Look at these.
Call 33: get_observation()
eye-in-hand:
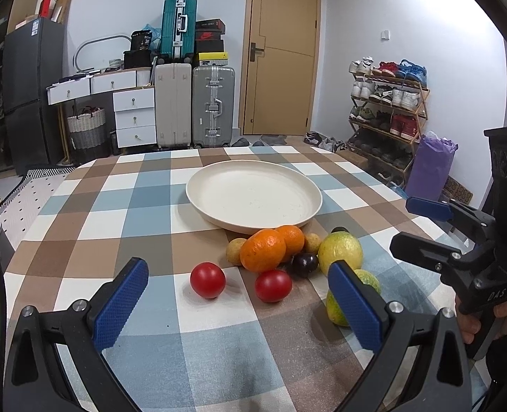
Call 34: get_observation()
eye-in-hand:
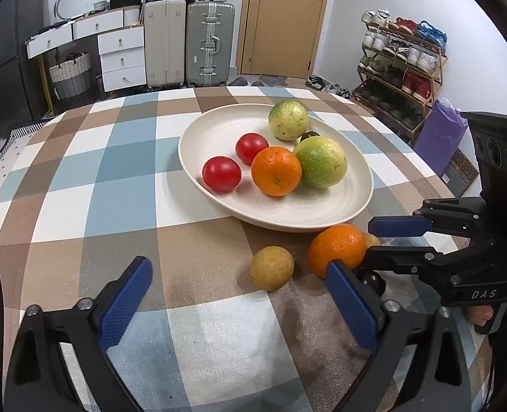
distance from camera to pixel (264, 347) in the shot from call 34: 0.13 meters
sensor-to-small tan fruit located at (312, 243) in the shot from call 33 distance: 0.27 meters
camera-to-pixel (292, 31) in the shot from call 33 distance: 1.99 meters
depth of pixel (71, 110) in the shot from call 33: 1.43 meters
